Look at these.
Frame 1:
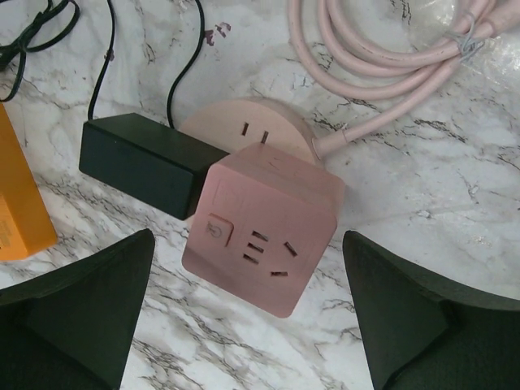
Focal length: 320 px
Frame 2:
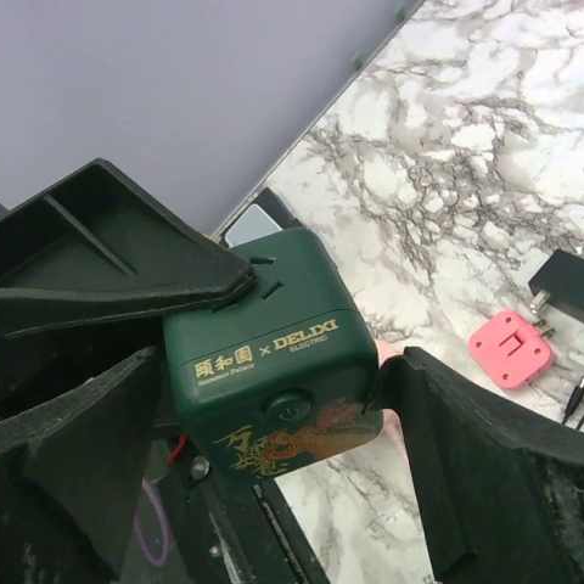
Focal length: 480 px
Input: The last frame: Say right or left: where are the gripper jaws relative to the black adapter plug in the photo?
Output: left
